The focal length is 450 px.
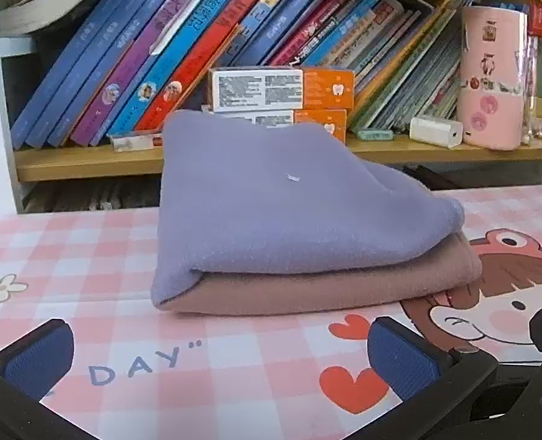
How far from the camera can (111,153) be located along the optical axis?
452mm

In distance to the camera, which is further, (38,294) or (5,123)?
(5,123)

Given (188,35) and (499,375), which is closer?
(499,375)

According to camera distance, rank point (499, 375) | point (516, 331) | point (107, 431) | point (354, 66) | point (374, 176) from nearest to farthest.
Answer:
1. point (499, 375)
2. point (107, 431)
3. point (516, 331)
4. point (374, 176)
5. point (354, 66)

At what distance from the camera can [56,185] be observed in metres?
0.47

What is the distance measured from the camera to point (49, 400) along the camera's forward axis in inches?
7.42

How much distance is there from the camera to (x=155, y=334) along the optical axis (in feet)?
0.80

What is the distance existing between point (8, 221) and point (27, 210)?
0.208 ft

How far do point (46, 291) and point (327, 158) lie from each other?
233 mm

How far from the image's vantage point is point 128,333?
0.24 m

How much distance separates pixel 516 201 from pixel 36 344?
48.2 centimetres

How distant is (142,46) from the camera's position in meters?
0.45

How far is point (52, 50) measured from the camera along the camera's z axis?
45.4cm

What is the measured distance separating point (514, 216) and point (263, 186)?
0.27m

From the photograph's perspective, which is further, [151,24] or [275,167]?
[151,24]

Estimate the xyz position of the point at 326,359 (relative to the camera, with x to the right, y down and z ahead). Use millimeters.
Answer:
(30, 73, 229)

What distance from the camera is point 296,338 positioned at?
24.6 centimetres

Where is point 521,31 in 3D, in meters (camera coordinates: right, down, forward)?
(0.298, -0.215, 0.440)

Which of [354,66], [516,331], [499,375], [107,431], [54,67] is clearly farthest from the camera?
[354,66]

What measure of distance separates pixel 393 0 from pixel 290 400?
1.589 feet

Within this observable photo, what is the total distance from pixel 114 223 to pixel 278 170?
0.15m

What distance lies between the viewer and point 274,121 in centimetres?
44.9

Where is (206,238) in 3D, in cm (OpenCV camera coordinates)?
(-3.5, 1.0, 25.0)
